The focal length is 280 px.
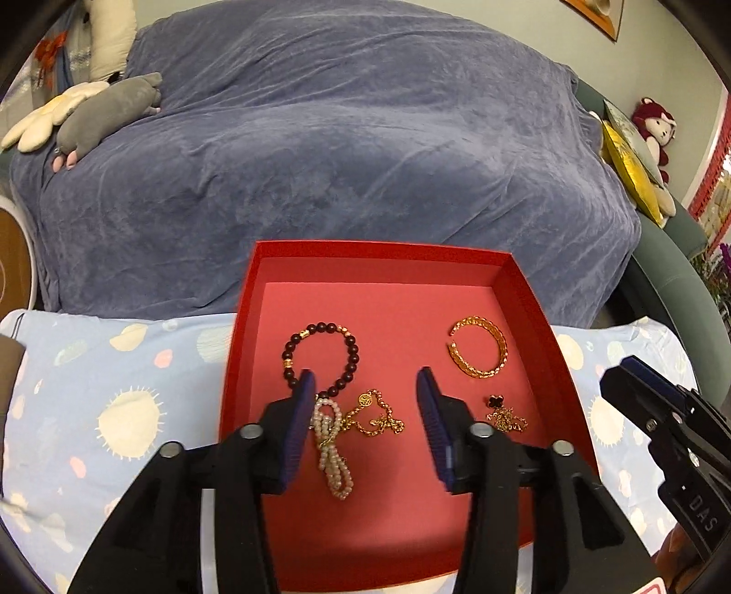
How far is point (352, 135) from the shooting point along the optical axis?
519 mm

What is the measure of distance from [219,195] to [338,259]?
443 millimetres

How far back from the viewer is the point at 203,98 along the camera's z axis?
0.623 meters

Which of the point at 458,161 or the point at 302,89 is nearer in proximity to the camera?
the point at 458,161

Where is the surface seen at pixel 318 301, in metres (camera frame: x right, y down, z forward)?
(-0.043, -0.005, 0.245)

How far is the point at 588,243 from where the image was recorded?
66.3cm

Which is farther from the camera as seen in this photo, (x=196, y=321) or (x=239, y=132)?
(x=239, y=132)

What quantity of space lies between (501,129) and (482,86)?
22.1 centimetres

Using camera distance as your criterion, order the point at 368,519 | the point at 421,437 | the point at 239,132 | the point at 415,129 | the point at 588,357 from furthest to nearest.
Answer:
the point at 415,129 > the point at 239,132 > the point at 588,357 > the point at 421,437 > the point at 368,519

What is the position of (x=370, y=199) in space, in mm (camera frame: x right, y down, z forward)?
(6, -223, 558)

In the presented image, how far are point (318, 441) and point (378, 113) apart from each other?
754mm

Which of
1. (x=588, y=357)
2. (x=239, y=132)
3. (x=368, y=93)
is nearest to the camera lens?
(x=588, y=357)

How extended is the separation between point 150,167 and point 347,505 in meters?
0.713

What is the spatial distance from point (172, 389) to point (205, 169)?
0.502 m

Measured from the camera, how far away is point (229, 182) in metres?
0.497

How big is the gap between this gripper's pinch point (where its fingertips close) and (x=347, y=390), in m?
0.076

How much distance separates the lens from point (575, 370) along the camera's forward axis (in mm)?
240

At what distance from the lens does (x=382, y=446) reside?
0.583 ft

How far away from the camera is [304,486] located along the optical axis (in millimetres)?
153

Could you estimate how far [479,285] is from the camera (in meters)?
0.283

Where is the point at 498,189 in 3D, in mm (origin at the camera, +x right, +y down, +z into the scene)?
(307, -277, 574)

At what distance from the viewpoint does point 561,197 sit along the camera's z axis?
59.5cm

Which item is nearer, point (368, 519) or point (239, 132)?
point (368, 519)

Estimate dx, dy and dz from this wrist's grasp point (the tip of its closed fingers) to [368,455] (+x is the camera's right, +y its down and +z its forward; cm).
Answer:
(0.1, 6.5, 4.2)

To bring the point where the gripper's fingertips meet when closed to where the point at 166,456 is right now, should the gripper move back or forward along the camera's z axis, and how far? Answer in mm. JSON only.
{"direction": "back", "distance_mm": 71}

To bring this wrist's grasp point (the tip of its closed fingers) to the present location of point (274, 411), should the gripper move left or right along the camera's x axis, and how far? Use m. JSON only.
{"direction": "left", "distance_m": 0.031}

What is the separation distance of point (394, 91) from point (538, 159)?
48.5 centimetres
